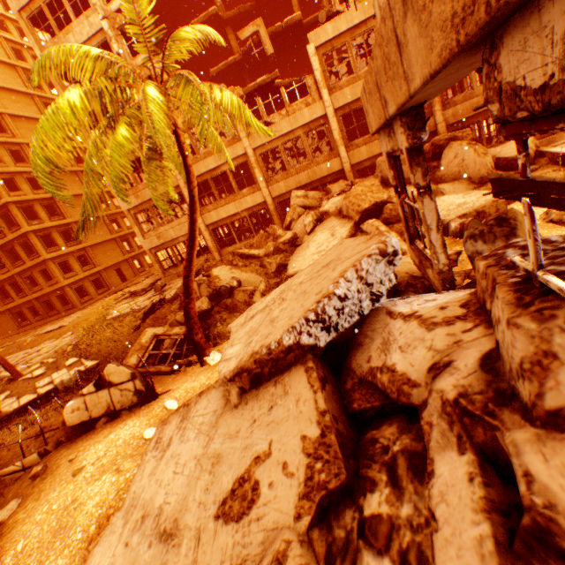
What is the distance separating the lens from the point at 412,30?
171 centimetres

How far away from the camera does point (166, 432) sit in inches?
154

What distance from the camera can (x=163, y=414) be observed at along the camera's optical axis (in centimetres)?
565

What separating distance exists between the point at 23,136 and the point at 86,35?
2283cm

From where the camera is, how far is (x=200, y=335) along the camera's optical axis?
24.3 ft

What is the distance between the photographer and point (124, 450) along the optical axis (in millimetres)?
4980

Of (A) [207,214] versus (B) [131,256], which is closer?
(A) [207,214]

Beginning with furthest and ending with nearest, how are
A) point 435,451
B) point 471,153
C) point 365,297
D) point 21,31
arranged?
point 21,31 > point 471,153 > point 365,297 > point 435,451

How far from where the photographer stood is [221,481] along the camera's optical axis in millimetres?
2750

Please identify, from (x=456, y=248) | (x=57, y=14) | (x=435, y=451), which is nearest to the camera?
(x=435, y=451)

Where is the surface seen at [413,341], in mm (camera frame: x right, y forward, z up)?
(1199, 2584, -537)

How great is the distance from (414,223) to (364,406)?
3482 millimetres

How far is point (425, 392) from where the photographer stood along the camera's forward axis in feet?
7.25

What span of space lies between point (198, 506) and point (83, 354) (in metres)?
12.6

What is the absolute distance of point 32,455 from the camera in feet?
20.4

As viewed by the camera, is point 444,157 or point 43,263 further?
point 43,263

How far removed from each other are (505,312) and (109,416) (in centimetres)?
748

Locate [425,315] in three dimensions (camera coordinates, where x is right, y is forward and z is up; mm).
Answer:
(1349, 2674, -313)

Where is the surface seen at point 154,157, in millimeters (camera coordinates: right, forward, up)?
(-3563, 7836, 3465)

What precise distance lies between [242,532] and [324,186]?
80.0 feet

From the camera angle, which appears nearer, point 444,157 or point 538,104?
point 538,104

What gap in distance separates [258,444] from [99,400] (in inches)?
207

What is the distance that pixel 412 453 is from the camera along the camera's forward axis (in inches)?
86.0
